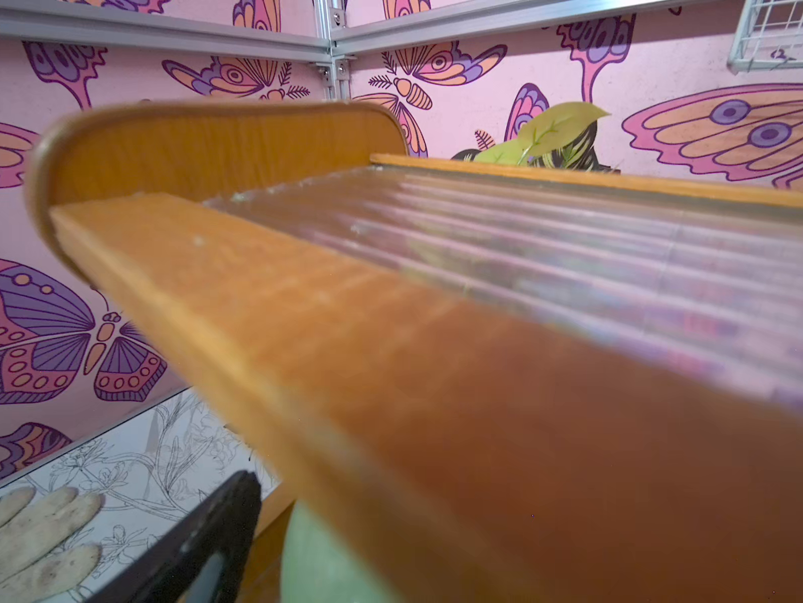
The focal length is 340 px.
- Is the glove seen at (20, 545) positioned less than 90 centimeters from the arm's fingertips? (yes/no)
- Yes.
